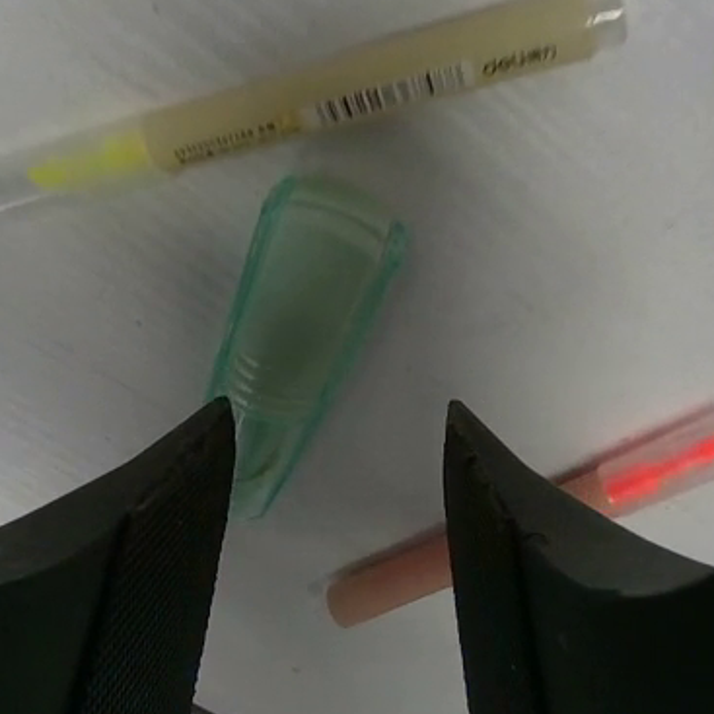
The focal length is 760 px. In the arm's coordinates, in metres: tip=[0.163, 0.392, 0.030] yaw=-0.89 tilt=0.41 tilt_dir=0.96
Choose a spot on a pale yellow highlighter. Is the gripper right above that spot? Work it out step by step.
Pale yellow highlighter: pixel (557, 26)
Spot straight below the gripper: (348, 382)
Error right in the picture ≈ 0.034 m
Error up in the picture ≈ 0.073 m
Picture right, in the arm's axes = (cos(yaw), sin(yaw)) = (cos(-0.89), sin(-0.89)) = (0.629, -0.777)
Picture up, in the arm's axes = (-sin(yaw), cos(yaw)) = (0.777, 0.629)
Move = error right × picture right + error up × picture up = 0.034 × (0.629, -0.777) + 0.073 × (0.777, 0.629) = (0.078, 0.019) m
Goal = tip + move = (0.163, 0.392) + (0.078, 0.019) = (0.241, 0.411) m
Distance to move = √(0.078² + 0.019²) = 0.080 m
Lined up (within 0.02 m)? 0.080 ≥ 0.02, so no
